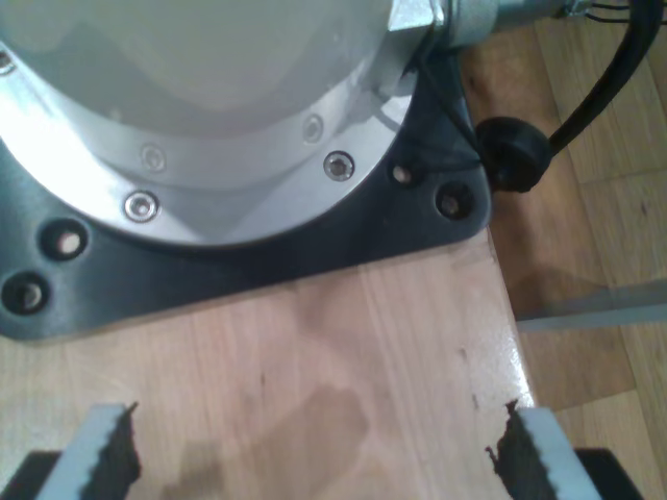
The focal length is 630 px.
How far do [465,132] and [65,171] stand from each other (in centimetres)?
11.0

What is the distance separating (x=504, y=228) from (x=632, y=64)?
78.8 cm

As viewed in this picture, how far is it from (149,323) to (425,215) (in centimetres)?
8.6

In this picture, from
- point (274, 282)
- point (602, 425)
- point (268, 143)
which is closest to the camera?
point (268, 143)

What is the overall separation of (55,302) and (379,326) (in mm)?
90

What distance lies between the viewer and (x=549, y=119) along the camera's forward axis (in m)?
1.070

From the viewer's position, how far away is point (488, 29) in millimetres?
168

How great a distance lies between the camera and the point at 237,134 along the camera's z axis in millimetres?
144

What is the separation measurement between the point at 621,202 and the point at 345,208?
993 millimetres

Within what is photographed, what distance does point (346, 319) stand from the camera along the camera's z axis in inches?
7.36

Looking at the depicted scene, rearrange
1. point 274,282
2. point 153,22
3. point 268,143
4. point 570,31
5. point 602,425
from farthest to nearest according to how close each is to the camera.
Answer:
1. point 570,31
2. point 602,425
3. point 274,282
4. point 268,143
5. point 153,22

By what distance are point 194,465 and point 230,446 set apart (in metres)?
0.011

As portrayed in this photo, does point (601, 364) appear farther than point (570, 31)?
No

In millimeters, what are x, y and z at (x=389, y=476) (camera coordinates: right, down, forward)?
(16, 63, 183)

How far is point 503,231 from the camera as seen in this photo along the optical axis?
1020 millimetres

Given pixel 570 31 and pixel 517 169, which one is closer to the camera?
pixel 517 169

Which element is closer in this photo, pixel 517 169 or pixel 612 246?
pixel 517 169

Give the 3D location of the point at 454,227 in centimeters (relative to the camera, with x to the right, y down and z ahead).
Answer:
(3.6, -0.8, 19.1)

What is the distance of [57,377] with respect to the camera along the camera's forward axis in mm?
173

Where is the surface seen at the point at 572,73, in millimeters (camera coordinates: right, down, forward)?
(404, -308, 1089)

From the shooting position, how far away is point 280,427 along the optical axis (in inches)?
7.08

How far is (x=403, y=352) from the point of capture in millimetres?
188

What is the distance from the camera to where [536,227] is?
103.0 cm
